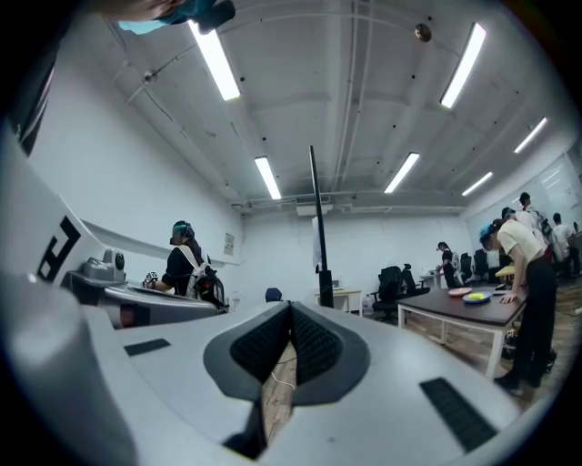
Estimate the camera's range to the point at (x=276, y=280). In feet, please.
Approximately 11.8 ft.
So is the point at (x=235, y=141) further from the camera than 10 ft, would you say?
No
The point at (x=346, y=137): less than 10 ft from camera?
Yes
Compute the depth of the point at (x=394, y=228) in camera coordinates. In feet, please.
11.1 ft or so.
